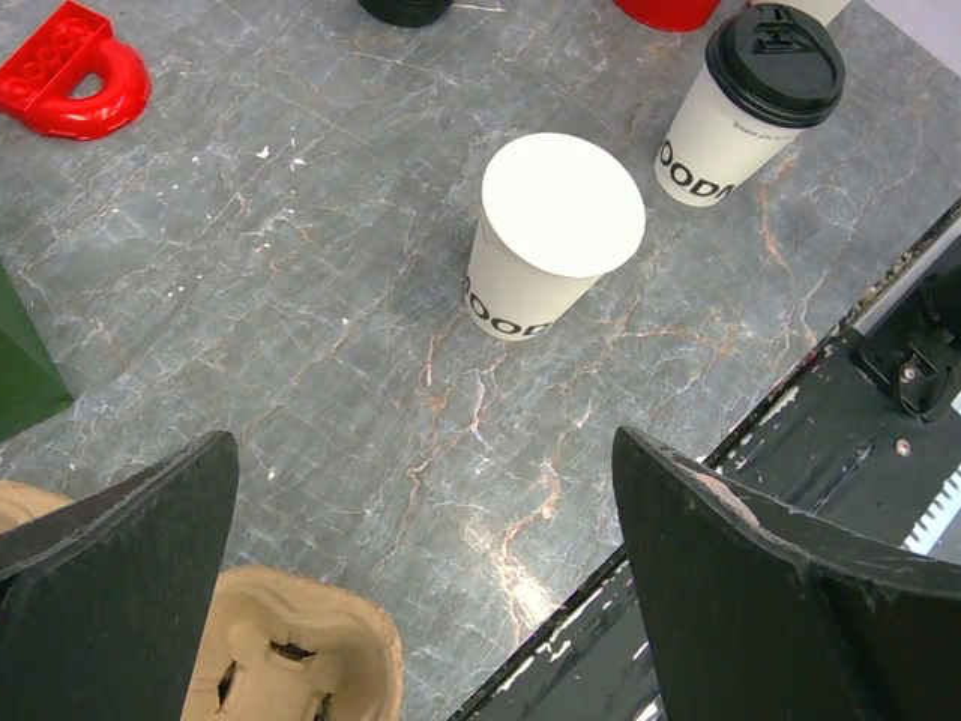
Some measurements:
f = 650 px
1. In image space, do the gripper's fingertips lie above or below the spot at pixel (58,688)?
above
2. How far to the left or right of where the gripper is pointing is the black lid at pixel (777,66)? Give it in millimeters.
right 217 millimeters
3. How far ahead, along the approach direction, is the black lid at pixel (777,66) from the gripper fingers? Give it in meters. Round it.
about 0.31 meters
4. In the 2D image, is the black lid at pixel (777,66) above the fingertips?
yes
